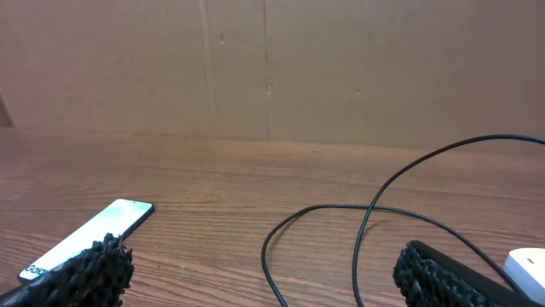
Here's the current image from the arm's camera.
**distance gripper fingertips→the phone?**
38.4 cm

